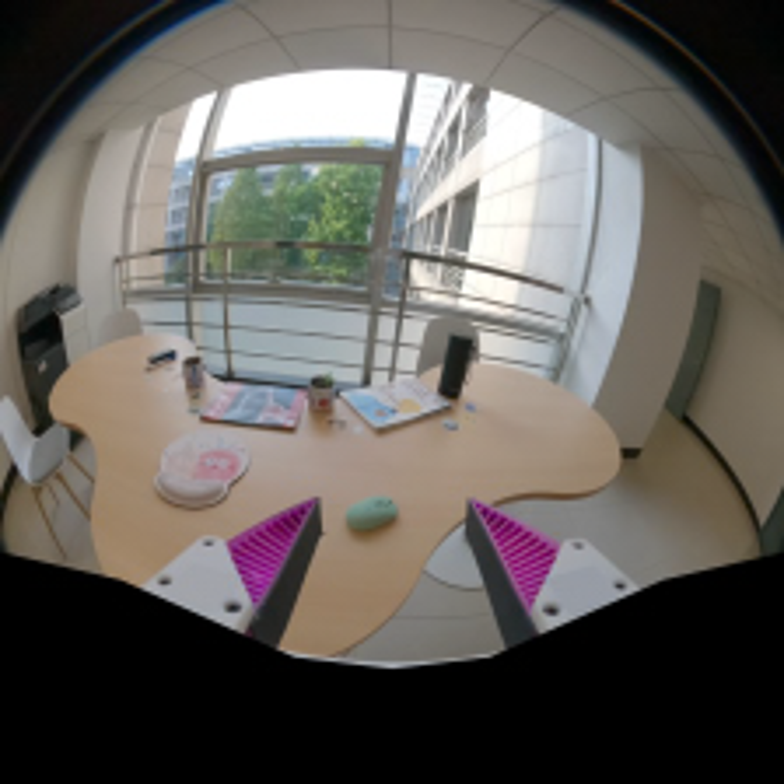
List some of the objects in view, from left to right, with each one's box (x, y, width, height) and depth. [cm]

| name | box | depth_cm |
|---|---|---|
| pink mouse pad | [154, 430, 94, 78] | 54.5 |
| magazine | [200, 385, 108, 45] | 80.3 |
| small potted plant | [308, 374, 28, 39] | 78.5 |
| magazine | [340, 378, 112, 52] | 92.3 |
| green computer mouse | [346, 497, 53, 35] | 51.3 |
| white chair | [416, 315, 64, 59] | 168.7 |
| black cylindrical speaker | [438, 336, 34, 63] | 93.3 |

